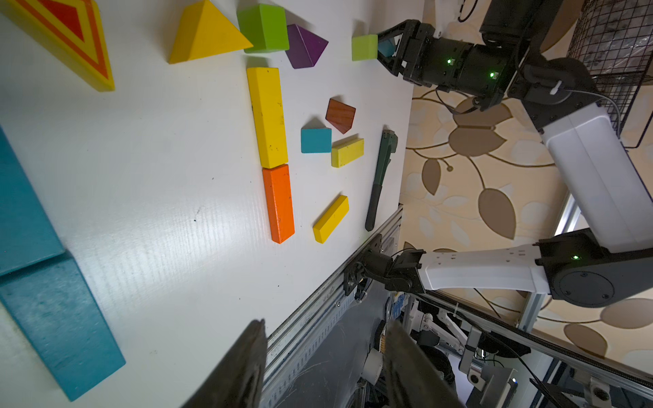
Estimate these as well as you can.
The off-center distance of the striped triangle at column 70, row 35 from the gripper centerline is 121 mm to the left.
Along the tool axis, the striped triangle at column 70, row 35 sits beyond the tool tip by 68 mm.
